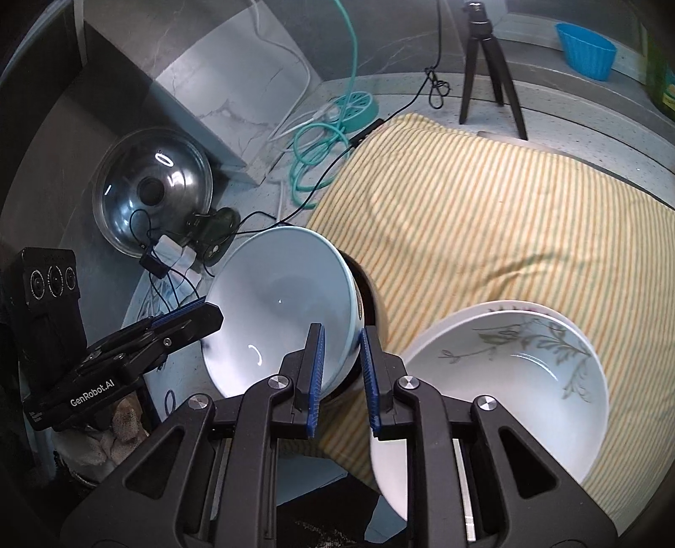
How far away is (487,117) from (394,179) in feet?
0.717

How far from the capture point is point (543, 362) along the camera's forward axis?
0.140 metres

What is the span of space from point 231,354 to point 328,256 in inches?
3.67

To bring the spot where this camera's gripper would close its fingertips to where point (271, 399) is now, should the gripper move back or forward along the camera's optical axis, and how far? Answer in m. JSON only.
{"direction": "back", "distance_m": 0.060}

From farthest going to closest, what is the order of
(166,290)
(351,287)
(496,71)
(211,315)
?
1. (166,290)
2. (496,71)
3. (211,315)
4. (351,287)

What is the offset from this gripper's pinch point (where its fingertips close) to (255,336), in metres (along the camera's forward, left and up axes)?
(0.040, 0.058, -0.012)

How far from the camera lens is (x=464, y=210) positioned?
0.250m

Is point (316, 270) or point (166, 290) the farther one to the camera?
point (166, 290)

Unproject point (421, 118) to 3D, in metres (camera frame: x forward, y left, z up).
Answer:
(0.345, -0.129, 0.232)

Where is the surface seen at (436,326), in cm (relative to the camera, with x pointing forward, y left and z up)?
(19.6, -7.9, -4.8)

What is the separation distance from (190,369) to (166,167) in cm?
45.0

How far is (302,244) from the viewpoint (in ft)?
0.497

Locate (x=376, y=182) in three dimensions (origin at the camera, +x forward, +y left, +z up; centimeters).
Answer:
(32.0, -4.9, 10.8)

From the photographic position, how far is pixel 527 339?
150mm

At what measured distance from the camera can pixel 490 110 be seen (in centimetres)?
32.5

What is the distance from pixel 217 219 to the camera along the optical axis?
0.511 m

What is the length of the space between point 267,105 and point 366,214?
1.200 ft

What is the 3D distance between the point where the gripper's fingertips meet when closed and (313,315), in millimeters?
39

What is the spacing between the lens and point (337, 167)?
1.373ft

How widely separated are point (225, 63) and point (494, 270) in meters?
0.551

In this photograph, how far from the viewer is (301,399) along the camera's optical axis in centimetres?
7.2

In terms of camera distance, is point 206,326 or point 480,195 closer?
point 206,326

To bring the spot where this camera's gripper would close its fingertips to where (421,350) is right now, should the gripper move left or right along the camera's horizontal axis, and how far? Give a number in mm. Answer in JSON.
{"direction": "right", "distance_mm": 58}

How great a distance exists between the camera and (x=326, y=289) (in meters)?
0.153

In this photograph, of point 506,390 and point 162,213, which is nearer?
point 506,390

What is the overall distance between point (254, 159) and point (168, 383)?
0.503 metres

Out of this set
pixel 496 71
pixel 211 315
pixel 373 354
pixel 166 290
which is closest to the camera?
pixel 373 354
